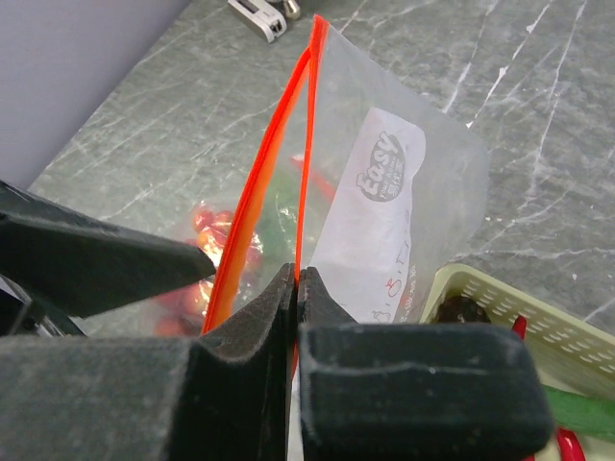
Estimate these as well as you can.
How far does the camera sit from the spot at pixel (106, 79)?
(A) 3.35 m (B) 1.90 m (C) 1.08 m (D) 0.61 m
(D)
How far does the camera sit from the spot at pixel (226, 85)?
(A) 1.16 m (B) 0.54 m
(B)
How far does the camera sit from the spot at pixel (105, 181)?
(A) 0.96 m (B) 0.53 m
(B)
How far does the camera sit from the spot at pixel (477, 139)?
(A) 0.60 m (B) 0.84 m (C) 0.42 m (D) 0.30 m
(C)
How far does the camera sit from the spot at pixel (164, 183)?
(A) 0.14 m (B) 0.50 m (C) 0.94 m (D) 0.27 m
(B)
How far does the camera sit from the spot at pixel (563, 250)?
(A) 0.36 m (B) 0.72 m
(A)
How far is the spot at pixel (563, 250) from the spot at pixel (243, 80)?
(A) 0.17 m (B) 0.72 m (C) 0.28 m (D) 0.45 m
(D)
